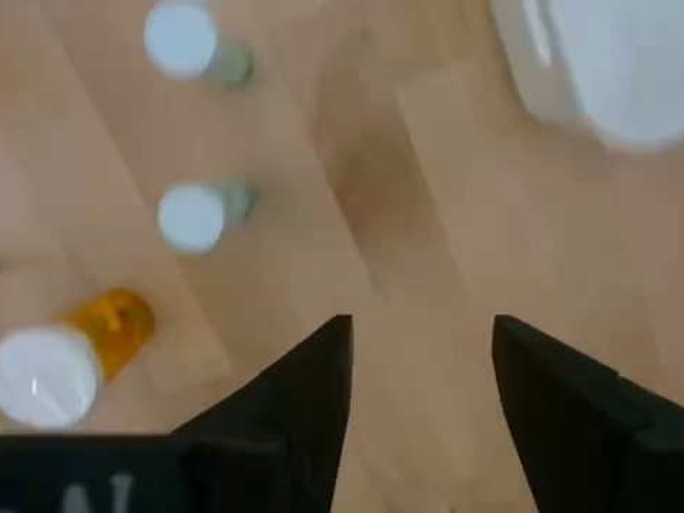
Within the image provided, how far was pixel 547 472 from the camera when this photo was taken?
0.075 m

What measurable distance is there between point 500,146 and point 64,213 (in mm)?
224

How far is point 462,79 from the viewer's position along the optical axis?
22.4cm

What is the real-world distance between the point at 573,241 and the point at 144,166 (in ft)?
0.740

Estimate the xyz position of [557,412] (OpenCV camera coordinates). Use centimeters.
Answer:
(3.4, 2.5, 7.1)

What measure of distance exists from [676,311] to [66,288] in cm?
33.4

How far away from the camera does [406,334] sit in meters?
0.254

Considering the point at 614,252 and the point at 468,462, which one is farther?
the point at 468,462

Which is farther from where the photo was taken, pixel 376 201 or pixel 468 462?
pixel 468 462

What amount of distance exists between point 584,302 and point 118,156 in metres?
0.257

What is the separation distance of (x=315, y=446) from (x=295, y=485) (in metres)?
0.011

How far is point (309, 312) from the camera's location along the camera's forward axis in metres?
0.253

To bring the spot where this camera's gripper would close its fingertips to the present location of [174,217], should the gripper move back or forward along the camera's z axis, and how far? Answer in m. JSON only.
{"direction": "forward", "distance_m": 0.071}

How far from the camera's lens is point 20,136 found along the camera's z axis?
0.779 ft

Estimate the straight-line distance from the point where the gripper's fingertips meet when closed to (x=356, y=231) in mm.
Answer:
139

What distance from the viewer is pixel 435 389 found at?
261 millimetres

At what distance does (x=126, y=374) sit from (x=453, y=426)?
187 millimetres

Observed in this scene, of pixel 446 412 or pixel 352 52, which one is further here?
pixel 446 412

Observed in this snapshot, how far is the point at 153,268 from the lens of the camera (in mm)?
250

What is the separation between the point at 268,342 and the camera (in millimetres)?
257

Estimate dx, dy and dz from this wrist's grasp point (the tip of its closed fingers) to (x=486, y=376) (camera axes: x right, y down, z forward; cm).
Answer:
(6.3, 5.0, 15.0)

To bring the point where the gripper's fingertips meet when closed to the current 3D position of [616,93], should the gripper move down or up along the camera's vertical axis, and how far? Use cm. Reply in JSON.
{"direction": "up", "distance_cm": 7.8}

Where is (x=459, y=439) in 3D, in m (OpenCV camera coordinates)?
(0.070, 0.108, 0.267)

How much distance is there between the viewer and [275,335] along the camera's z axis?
257mm

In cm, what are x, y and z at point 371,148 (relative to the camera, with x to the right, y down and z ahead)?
(1.5, -5.4, 23.3)
